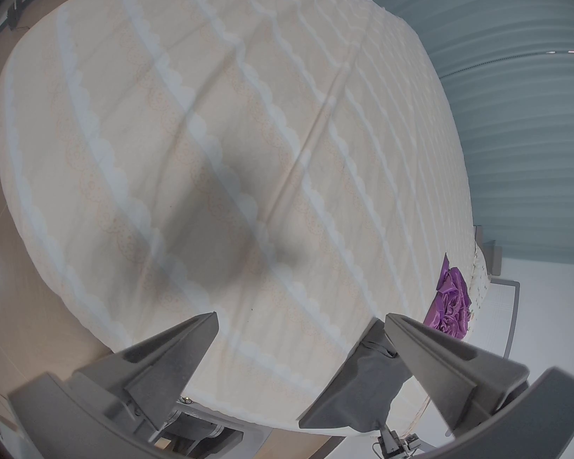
- deeper of the spot at 152,231 and the spot at 253,242: the spot at 253,242
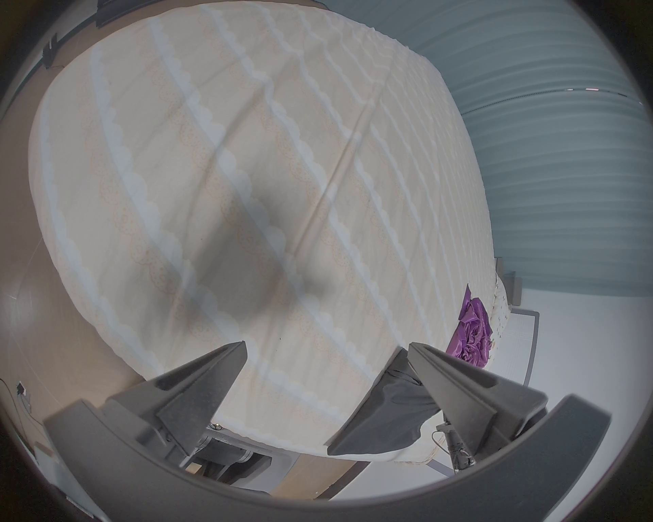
- deeper of the spot at 336,284 and the spot at 289,219: the spot at 336,284
